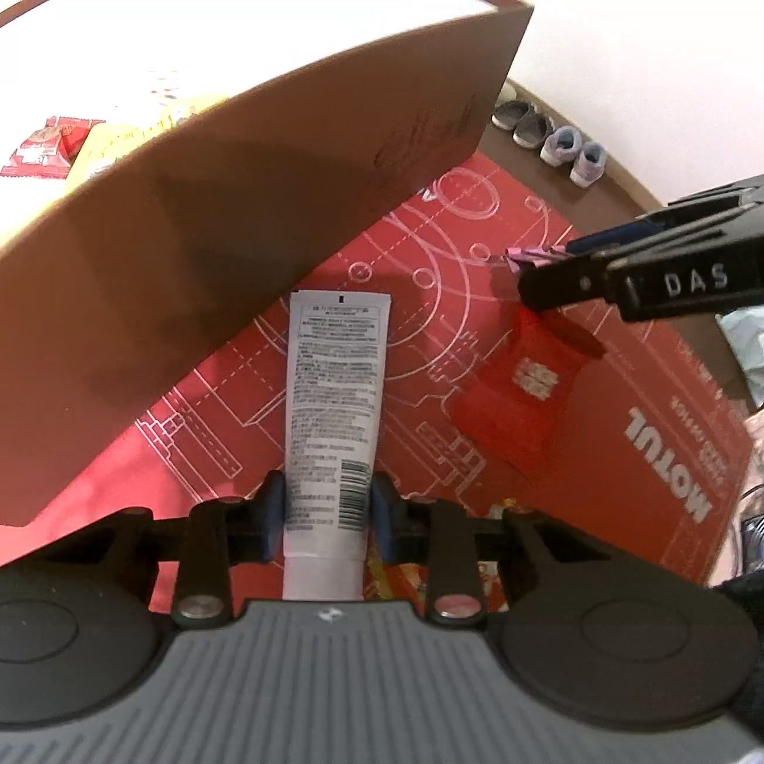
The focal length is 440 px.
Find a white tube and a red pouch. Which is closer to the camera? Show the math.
White tube: at (335, 400), depth ≈ 15.7 cm
Red pouch: at (520, 394), depth ≈ 19.6 cm
Depths: 15.7 < 19.6
Closer to the camera: white tube
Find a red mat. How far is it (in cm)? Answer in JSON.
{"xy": [650, 453], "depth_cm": 19.0}
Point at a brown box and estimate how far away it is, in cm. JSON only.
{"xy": [162, 282], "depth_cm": 12.7}
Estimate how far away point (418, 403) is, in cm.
19.3
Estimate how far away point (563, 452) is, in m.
0.19
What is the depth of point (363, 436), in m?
0.15
